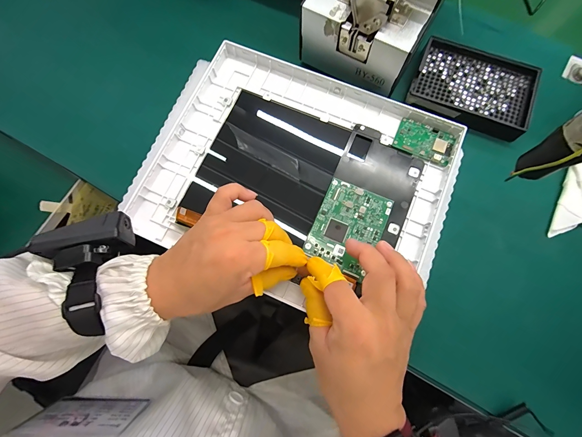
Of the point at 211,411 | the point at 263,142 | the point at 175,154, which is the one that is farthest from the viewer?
the point at 263,142

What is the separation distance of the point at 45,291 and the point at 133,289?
67mm

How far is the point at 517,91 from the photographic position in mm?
338

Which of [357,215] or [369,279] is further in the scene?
[357,215]

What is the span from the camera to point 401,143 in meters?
0.32

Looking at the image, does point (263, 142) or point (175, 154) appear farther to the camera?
point (263, 142)

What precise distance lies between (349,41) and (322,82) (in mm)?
51

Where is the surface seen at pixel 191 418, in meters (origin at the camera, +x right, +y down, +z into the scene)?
(-0.097, 0.194, 0.271)

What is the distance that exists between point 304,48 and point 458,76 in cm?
19.2

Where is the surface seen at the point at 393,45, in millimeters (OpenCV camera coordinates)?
(101, -171, 276)

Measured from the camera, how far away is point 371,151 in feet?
1.05

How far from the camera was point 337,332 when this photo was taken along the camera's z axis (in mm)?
214

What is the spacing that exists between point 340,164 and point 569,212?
25.9cm

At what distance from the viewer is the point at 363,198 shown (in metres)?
0.30

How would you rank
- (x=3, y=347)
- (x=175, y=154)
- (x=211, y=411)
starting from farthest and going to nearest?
(x=175, y=154) → (x=211, y=411) → (x=3, y=347)

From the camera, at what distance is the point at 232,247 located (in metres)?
0.22

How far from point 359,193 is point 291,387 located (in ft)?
1.04

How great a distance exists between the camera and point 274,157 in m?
1.22

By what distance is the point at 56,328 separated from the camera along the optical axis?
8.47 inches

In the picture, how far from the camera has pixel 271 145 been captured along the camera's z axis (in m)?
1.19

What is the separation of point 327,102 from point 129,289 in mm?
286

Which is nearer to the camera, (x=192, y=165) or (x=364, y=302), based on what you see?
(x=364, y=302)

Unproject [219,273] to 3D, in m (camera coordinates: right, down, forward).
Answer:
(-0.054, 0.042, 0.211)
